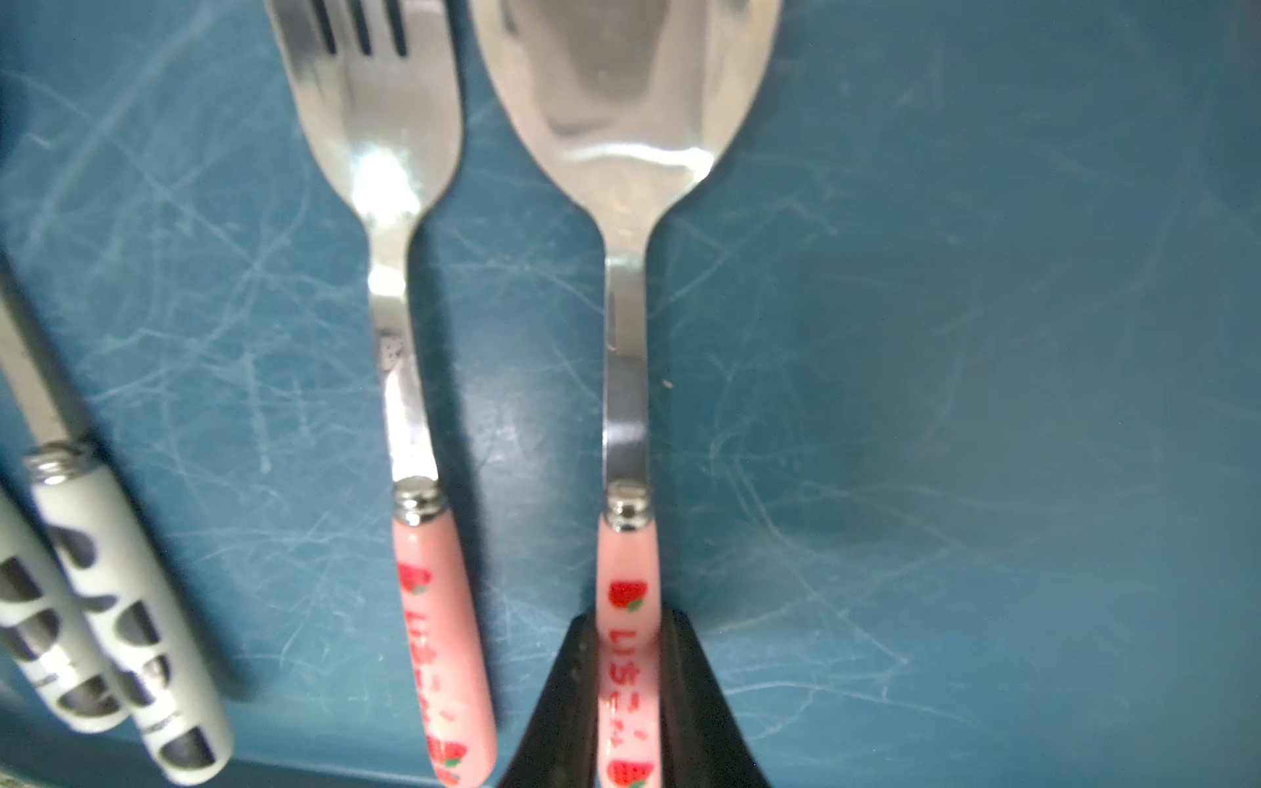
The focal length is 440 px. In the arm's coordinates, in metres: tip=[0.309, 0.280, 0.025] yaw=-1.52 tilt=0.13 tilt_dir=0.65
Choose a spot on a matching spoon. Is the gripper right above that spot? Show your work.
Matching spoon: pixel (624, 538)
Going straight down, the gripper lands at: (626, 639)
Gap right in the image ≈ -0.001 m
Gap up in the image ≈ 0.029 m
Image right, in the arm's axes = (cos(yaw), sin(yaw)) = (cos(-1.52), sin(-1.52)) = (0.051, -0.999)
Image up, in the arm's axes = (-sin(yaw), cos(yaw)) = (0.999, 0.051)
Move = gap right × image right + gap up × image up = -0.001 × (0.051, -0.999) + 0.029 × (0.999, 0.051) = (0.029, 0.002) m
Target = tip + move = (0.309, 0.280) + (0.029, 0.002) = (0.338, 0.282) m
Distance to move = √(0.029² + 0.002²) = 0.029 m
Lined up (within 0.02 m)? 0.029 ≥ 0.02, so no
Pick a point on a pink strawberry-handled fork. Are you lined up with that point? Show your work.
Pink strawberry-handled fork: pixel (410, 410)
Going straight down, the gripper lands at: (626, 639)
Gap right in the image ≈ -0.039 m
Gap up in the image ≈ 0.049 m
Image right, in the arm's axes = (cos(yaw), sin(yaw)) = (cos(-1.52), sin(-1.52)) = (0.051, -0.999)
Image up, in the arm's axes = (-sin(yaw), cos(yaw)) = (0.999, 0.051)
Move = gap right × image right + gap up × image up = -0.039 × (0.051, -0.999) + 0.049 × (0.999, 0.051) = (0.047, 0.041) m
Target = tip + move = (0.309, 0.280) + (0.047, 0.041) = (0.356, 0.321) m
Distance to move = √(0.047² + 0.041²) = 0.062 m
Lined up (within 0.02 m)? 0.062 ≥ 0.02, so no
